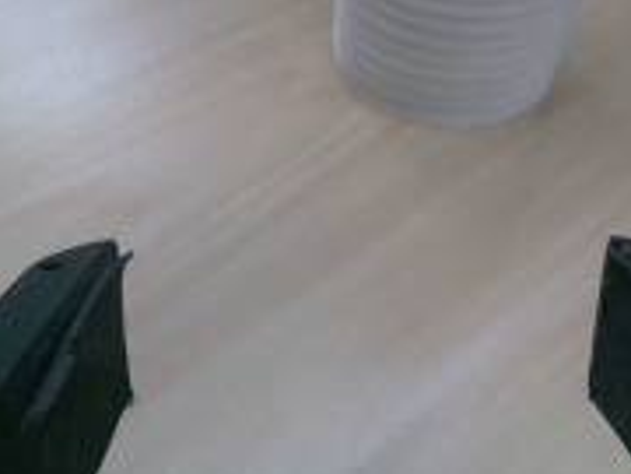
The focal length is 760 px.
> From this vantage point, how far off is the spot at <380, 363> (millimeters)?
around 179 millimeters
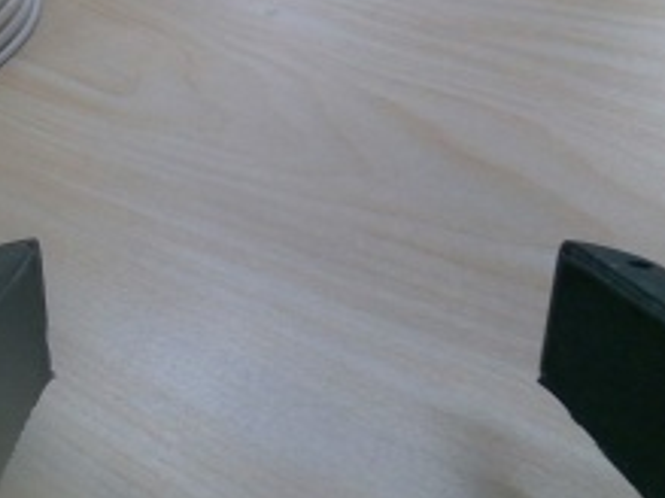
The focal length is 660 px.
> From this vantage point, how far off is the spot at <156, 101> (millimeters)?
around 176 millimeters
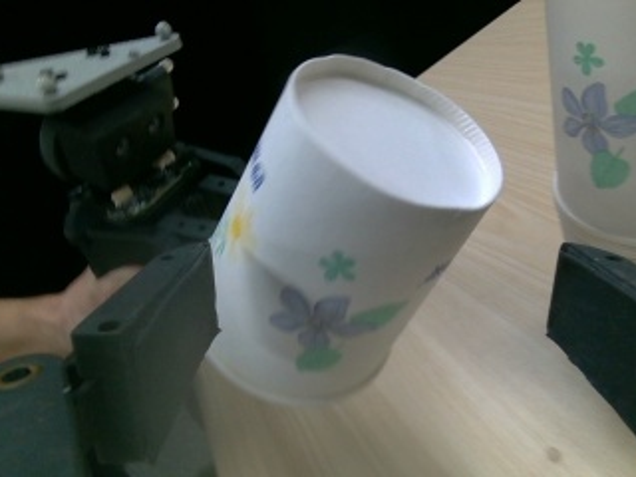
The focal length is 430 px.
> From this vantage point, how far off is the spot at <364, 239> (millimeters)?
around 91 millimeters
